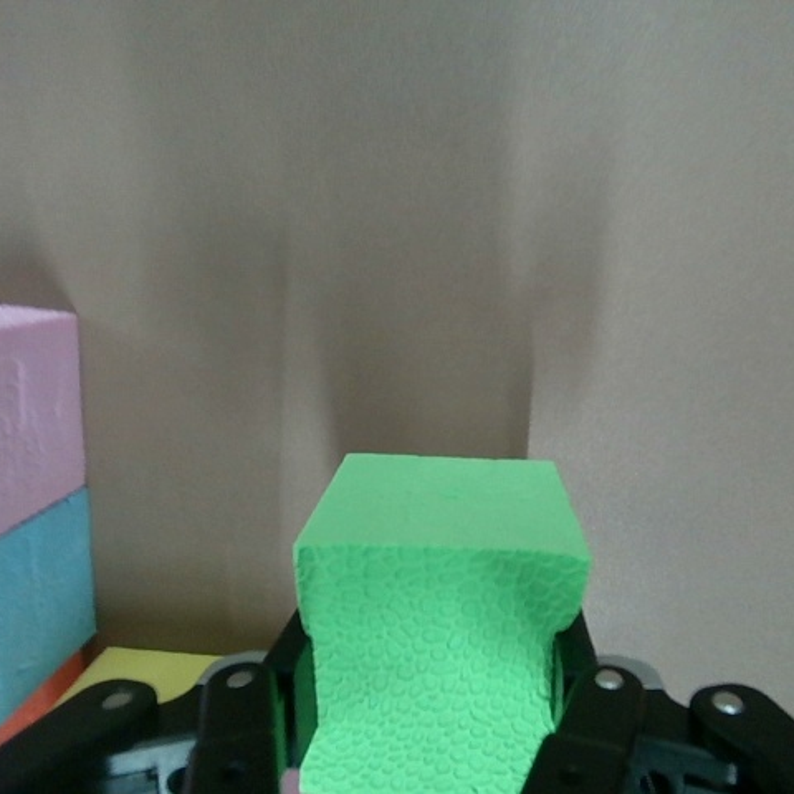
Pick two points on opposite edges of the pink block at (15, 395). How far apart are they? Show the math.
True size ≈ 6.7 cm
Opposite edges: (15, 306), (15, 523)
Apparent size = 523 − 306 = 217 px
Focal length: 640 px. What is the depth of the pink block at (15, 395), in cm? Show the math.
Depth = focal length × true size ÷ apparent size = 640 × 6.7 ÷ 217 = 19.8 cm
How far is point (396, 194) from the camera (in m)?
0.198
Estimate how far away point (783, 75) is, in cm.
18.7
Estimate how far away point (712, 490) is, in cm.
22.0
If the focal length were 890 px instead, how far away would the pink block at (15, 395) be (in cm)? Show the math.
Depth = focal length × true size ÷ apparent size = 890 × 6.7 ÷ 217 = 27.5 cm
